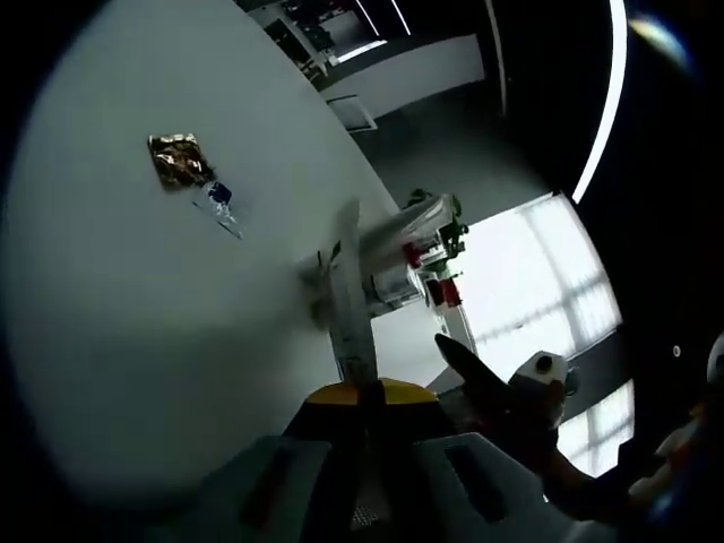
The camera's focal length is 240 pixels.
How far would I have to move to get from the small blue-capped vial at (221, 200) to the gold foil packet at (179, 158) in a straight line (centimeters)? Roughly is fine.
6 cm
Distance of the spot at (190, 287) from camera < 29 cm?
Yes
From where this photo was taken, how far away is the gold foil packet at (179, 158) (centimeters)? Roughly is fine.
15 cm
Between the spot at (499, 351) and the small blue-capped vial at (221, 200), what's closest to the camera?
The small blue-capped vial at (221, 200)
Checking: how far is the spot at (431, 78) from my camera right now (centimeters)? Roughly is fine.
217 cm
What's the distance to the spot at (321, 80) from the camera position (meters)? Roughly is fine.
2.19 m
